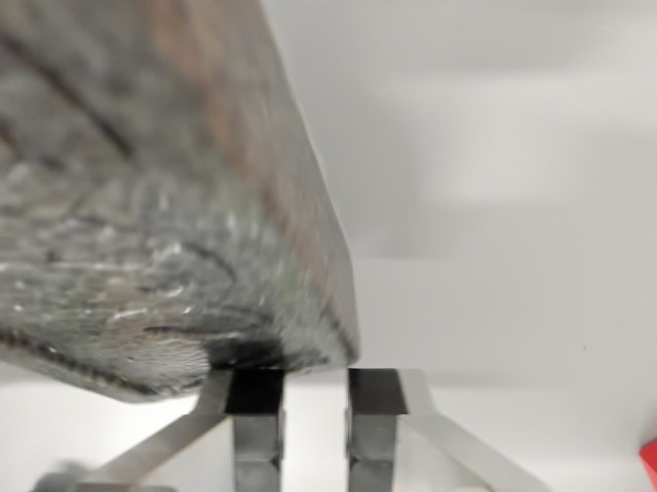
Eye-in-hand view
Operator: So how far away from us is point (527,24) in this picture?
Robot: 0.108 meters, roughly.
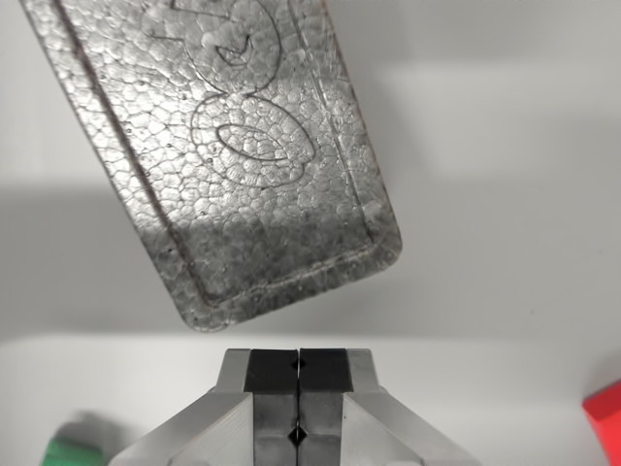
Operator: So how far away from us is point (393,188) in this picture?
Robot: 0.131 meters, roughly.
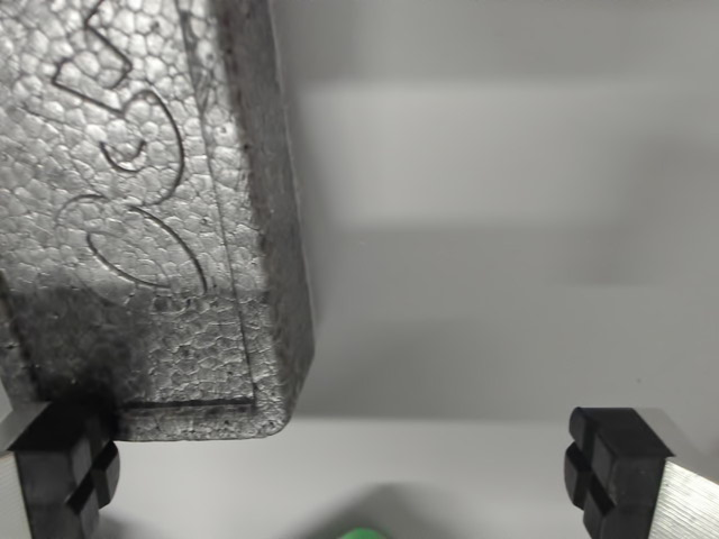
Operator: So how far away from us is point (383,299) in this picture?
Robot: 0.128 meters, roughly.
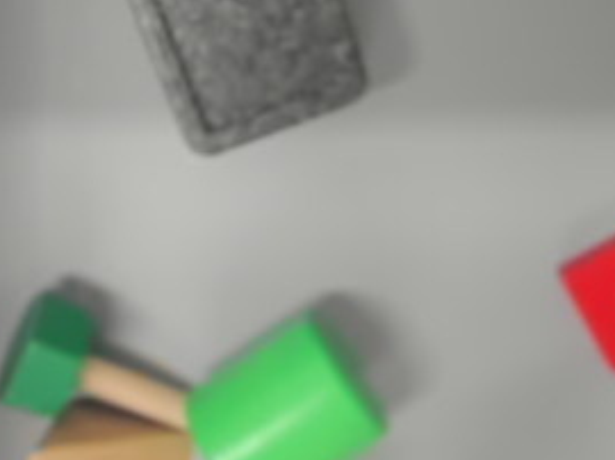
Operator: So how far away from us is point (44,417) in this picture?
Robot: 0.352 meters, roughly.
